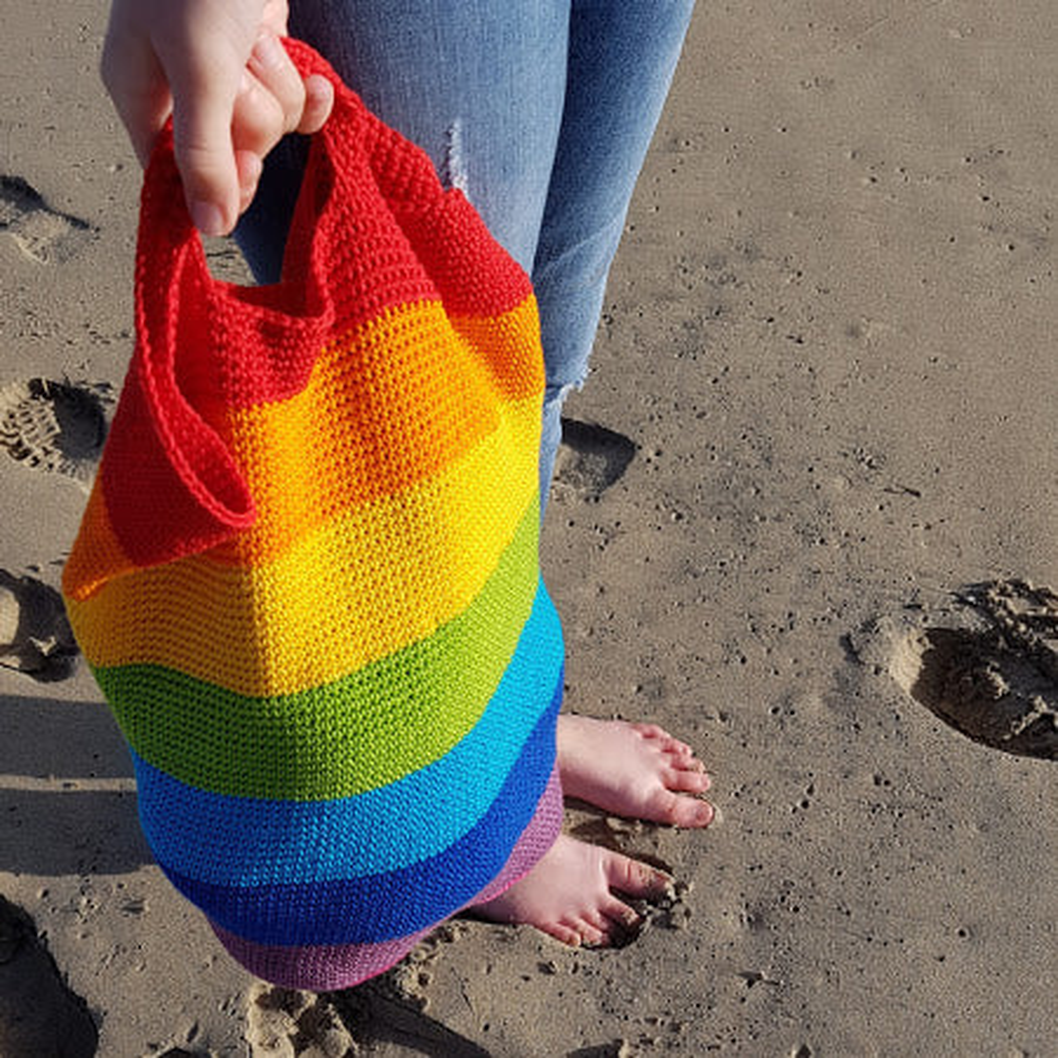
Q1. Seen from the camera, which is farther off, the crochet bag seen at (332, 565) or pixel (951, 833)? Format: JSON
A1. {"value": "pixel (951, 833)"}

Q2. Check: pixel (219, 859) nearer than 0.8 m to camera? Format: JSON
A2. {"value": false}

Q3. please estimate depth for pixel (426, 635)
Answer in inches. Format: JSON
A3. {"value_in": 38.9}

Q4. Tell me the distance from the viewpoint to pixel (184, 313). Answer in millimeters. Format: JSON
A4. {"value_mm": 897}

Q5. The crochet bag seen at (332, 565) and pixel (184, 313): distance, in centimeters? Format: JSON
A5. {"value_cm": 14.5}

